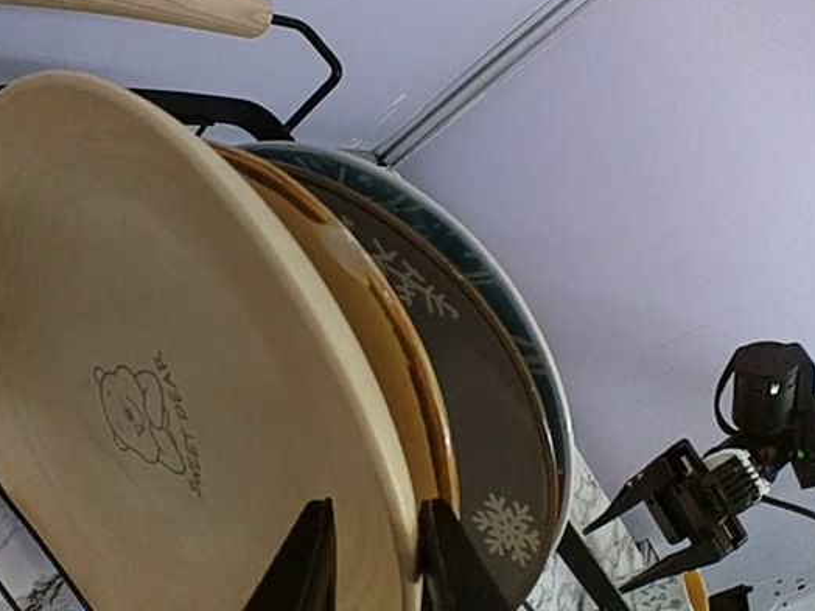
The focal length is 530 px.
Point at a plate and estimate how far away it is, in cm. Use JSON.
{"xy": [381, 324], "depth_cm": 9.8}
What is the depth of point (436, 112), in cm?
72.2
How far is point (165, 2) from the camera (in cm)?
14.0
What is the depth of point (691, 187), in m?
0.586
